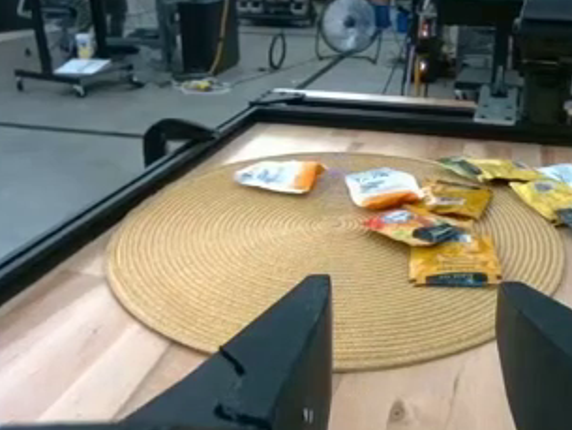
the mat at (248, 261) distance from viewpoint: 44.9 cm.
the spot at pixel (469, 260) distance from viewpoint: 42.8 cm.
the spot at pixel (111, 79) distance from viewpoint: 347.9 cm.
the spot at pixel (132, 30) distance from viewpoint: 411.7 cm.
